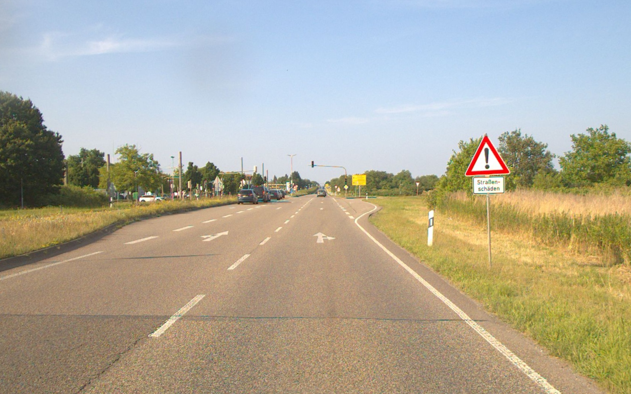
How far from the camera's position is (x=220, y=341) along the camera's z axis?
649cm

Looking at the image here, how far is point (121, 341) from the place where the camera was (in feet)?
21.1

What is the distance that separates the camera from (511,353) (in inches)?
242

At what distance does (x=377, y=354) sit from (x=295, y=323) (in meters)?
1.52

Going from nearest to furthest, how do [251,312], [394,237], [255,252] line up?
[251,312] → [255,252] → [394,237]

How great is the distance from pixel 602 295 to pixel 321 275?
4573 millimetres

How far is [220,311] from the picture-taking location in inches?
318

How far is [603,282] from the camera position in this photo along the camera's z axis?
11.2m

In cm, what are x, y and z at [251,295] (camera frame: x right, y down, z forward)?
(-93, 136, 940)

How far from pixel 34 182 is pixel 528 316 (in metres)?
60.0

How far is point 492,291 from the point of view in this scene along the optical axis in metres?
9.14

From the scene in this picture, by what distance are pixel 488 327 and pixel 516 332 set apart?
355 mm

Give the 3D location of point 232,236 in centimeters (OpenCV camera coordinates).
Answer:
(-268, 121, 2101)

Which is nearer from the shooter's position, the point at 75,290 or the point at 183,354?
the point at 183,354

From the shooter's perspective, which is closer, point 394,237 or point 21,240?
point 21,240

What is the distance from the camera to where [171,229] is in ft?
78.9

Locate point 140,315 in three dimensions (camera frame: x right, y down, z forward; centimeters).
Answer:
(-207, 134, 774)

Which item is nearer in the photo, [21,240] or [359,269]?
[359,269]

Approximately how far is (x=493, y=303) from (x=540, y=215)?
13.4 m

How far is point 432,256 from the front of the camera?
1393 cm

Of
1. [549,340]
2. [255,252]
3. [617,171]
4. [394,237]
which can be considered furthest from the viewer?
[617,171]

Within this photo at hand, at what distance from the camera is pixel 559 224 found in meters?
18.7

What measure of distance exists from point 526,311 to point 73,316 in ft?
17.4
